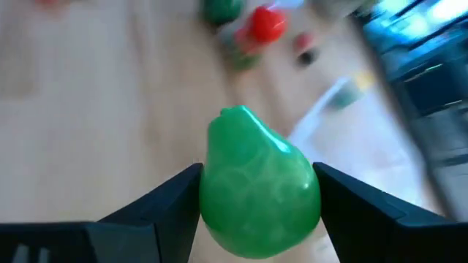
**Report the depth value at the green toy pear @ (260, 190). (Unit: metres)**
0.079 m

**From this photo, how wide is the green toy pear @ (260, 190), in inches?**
1.9 in

